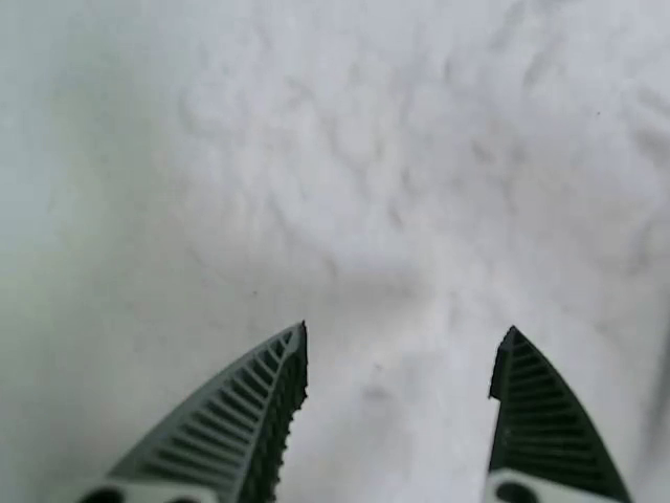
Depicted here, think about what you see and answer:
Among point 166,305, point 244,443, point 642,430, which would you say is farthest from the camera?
point 166,305

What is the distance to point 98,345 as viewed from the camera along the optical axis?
17.5 centimetres

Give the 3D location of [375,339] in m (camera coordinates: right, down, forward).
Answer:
(0.013, 0.029, 0.159)

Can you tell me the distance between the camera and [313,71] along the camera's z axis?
16.7 centimetres

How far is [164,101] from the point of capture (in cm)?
17.5

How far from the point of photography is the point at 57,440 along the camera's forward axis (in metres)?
0.18

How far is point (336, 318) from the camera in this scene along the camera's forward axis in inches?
6.36

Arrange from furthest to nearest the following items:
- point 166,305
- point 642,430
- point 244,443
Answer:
point 166,305 → point 642,430 → point 244,443

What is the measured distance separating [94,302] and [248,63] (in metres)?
0.10

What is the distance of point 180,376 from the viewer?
169 millimetres

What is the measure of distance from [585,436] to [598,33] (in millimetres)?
129

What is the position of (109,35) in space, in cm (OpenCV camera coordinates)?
(-8.6, -8.2, 18.0)

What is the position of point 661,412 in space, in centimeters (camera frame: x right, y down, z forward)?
(9.9, 4.9, 14.4)

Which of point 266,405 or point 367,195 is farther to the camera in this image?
point 367,195

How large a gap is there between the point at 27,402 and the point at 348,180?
14.6 centimetres

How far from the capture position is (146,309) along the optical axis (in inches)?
6.80

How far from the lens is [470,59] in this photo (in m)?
0.16

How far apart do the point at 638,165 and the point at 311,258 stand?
0.11 metres

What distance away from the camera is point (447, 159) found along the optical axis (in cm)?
15.8

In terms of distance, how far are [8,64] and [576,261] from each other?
0.22 m

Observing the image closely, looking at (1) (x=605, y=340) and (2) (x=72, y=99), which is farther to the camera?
(2) (x=72, y=99)

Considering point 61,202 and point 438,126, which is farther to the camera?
point 61,202

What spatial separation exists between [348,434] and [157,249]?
0.308ft
